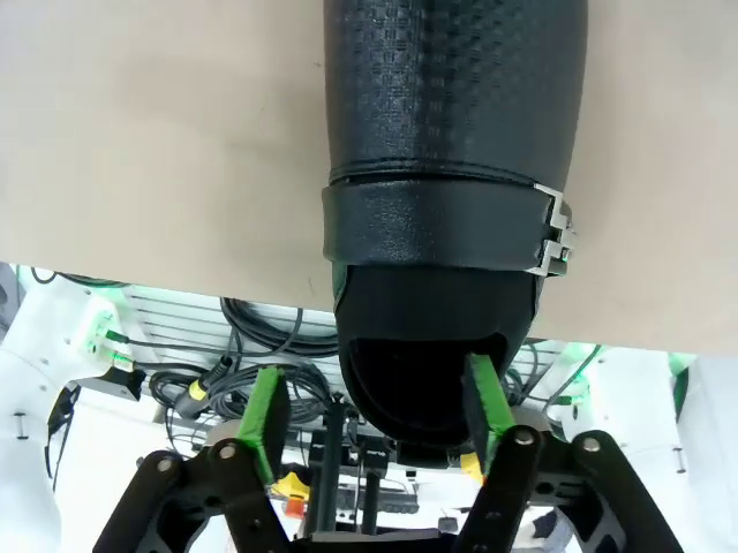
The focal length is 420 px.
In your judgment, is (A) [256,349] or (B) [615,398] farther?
(A) [256,349]

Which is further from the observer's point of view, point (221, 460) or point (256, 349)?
point (256, 349)

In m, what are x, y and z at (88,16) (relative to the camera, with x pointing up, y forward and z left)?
(0.122, 0.128, 0.127)

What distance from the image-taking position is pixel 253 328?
0.507 metres

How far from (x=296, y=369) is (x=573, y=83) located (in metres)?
0.533

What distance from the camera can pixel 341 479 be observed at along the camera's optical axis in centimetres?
77.9

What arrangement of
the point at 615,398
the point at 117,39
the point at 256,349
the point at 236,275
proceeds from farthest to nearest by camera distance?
1. the point at 256,349
2. the point at 615,398
3. the point at 236,275
4. the point at 117,39

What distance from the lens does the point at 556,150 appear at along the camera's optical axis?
10.3 cm

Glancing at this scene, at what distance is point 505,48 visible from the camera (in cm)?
8.7

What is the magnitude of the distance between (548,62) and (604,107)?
0.077m

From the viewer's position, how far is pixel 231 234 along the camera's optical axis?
222mm

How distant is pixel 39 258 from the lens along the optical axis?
258mm

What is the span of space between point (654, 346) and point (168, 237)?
0.341 metres

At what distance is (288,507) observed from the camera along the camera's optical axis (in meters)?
0.731

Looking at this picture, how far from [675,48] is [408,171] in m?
0.137

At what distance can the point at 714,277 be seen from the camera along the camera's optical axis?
0.203 m

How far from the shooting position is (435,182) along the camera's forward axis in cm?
9.6

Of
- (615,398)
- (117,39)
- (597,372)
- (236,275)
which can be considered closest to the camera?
(117,39)

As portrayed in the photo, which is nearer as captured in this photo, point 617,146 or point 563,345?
point 617,146

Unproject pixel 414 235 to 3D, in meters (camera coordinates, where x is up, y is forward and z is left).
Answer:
(0.012, 0.099, -0.011)

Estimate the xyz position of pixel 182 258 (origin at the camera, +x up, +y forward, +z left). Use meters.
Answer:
(0.018, 0.241, 0.116)

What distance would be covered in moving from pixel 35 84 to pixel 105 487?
79.15 inches

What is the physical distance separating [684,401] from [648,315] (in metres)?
0.432
